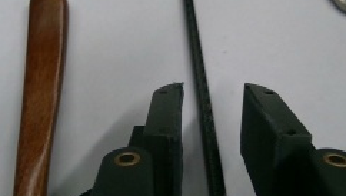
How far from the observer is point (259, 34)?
0.15m

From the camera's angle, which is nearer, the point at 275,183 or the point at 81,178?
the point at 275,183

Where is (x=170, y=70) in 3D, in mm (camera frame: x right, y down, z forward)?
(-1, -12, 136)

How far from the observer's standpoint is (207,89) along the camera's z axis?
0.13 m

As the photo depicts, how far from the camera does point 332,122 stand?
0.14 m

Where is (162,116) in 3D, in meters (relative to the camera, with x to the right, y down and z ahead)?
(-0.003, 0.005, 0.081)

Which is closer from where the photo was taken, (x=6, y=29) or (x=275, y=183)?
(x=275, y=183)

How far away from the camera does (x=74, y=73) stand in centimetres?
12.9

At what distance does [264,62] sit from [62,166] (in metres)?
0.10

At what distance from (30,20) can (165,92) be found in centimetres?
7.2

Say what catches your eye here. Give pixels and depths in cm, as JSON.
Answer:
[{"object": "brown wooden handle", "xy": [42, 90], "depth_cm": 11.6}, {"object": "thin black chopstick", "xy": [192, 26], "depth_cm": 14.8}]

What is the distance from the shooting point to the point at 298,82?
5.65 inches

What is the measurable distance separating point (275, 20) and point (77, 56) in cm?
10.0

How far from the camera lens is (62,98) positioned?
4.86 inches

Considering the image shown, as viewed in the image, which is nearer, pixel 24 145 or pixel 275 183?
pixel 275 183

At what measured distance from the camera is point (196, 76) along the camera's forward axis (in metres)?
0.14

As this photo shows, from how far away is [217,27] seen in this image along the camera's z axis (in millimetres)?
152

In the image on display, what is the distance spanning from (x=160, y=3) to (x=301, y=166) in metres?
0.11
